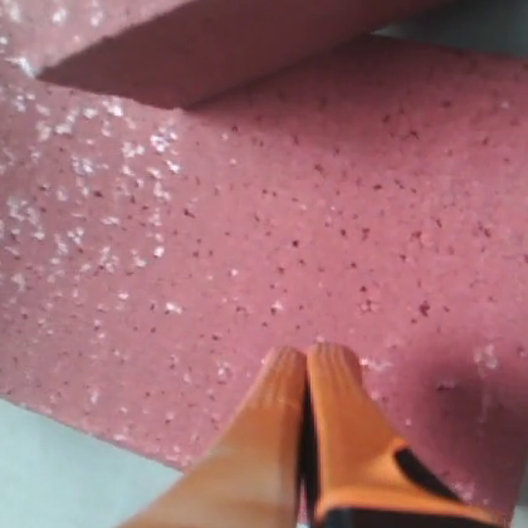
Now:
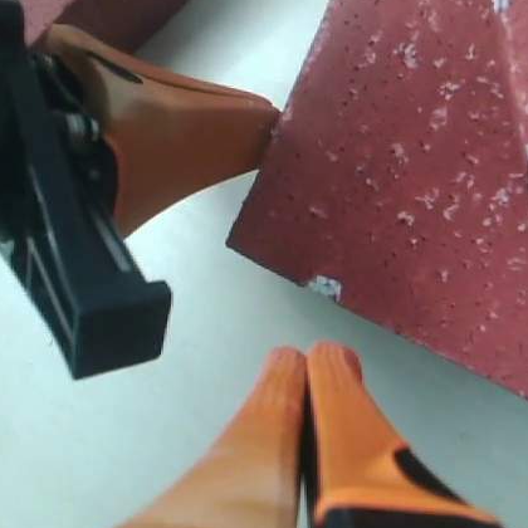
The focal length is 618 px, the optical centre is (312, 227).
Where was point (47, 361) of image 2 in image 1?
out of view
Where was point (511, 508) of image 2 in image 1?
hidden
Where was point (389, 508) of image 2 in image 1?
on the gripper
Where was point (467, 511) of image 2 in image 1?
on the gripper
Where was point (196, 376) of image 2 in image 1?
out of view
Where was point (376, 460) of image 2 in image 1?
on the gripper
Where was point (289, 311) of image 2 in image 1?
hidden
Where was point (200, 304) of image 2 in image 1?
out of view
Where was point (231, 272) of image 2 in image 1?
out of view
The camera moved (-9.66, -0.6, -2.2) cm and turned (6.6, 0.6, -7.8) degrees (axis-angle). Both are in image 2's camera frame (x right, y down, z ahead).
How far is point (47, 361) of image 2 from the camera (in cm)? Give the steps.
Same point in image 1: out of view, so can't triangulate
Depth by eye ≈ 28.6 cm
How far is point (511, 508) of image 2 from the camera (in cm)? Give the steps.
Same point in image 1: hidden, so can't triangulate
Depth by eye ≈ 22.0 cm
